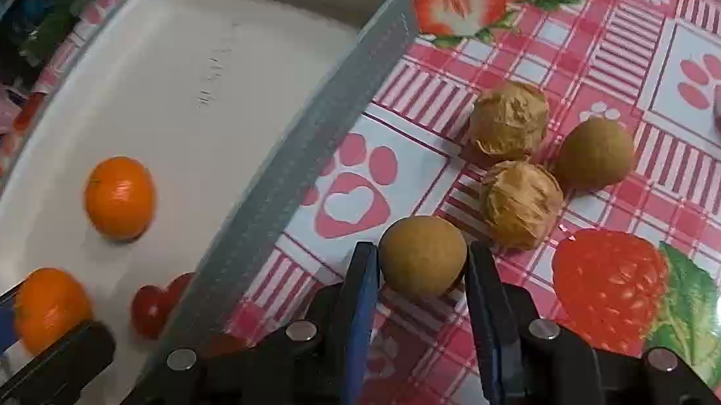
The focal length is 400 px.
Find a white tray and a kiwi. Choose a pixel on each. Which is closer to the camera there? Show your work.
White tray: at (195, 78), depth ≈ 19.8 cm
Kiwi: at (420, 249), depth ≈ 11.0 cm
Compare the depths: 11.0 < 19.8
Answer: kiwi
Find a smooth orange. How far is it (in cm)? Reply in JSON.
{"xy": [120, 190], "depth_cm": 14.0}
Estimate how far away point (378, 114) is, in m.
0.170
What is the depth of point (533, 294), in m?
0.127
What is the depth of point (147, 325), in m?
0.123
